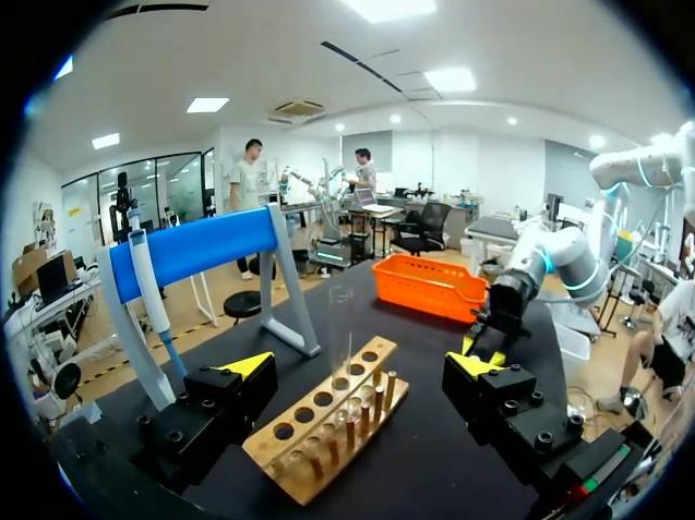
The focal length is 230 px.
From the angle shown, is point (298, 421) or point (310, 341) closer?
point (298, 421)

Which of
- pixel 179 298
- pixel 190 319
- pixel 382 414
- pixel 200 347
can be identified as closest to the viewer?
pixel 382 414

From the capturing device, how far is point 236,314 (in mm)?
1283

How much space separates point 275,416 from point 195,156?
6282mm

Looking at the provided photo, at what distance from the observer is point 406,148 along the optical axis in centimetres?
510.2

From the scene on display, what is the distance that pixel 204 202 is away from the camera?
194.05 inches

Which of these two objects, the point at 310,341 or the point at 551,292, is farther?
the point at 551,292

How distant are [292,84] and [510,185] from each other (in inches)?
179.85

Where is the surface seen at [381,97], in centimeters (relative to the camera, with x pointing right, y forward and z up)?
(53.5, 320.4, 277.6)

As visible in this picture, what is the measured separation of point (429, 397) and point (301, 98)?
4.162 m

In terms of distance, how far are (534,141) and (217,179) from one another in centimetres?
679.2

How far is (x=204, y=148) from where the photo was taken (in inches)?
175.09

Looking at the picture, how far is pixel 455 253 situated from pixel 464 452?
3.691 metres

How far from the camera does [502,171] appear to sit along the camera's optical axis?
393.0 cm

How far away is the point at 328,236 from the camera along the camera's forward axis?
10.385 ft

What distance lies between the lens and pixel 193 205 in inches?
187.04

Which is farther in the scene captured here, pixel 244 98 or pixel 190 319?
pixel 244 98

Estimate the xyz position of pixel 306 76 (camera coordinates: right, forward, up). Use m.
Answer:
(-0.579, 2.333, 2.446)

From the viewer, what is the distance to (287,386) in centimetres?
33.3

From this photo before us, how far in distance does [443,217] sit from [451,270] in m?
2.146

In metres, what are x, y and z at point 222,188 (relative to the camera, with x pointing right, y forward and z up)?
(-2.620, 4.169, 1.522)

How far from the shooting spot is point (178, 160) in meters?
4.124

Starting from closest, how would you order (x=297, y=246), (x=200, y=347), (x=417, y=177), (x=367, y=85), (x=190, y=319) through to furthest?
(x=200, y=347) < (x=190, y=319) < (x=367, y=85) < (x=297, y=246) < (x=417, y=177)
